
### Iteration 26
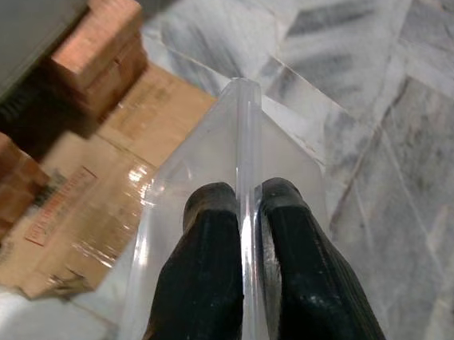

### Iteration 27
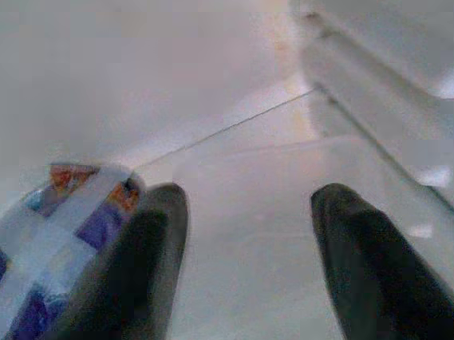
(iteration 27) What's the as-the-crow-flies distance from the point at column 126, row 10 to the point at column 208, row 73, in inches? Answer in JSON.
{"estimate_in": 2.7}
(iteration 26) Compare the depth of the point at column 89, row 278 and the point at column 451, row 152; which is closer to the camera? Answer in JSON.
{"estimate": "point at column 89, row 278"}
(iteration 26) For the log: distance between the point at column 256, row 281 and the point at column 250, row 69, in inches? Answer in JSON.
{"estimate_in": 34.5}
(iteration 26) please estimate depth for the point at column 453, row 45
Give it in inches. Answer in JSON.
{"estimate_in": 42.7}
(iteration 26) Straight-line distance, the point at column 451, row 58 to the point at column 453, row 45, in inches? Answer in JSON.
{"estimate_in": 2.2}
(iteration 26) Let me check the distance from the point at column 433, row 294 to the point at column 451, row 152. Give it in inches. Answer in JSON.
{"estimate_in": 16.4}
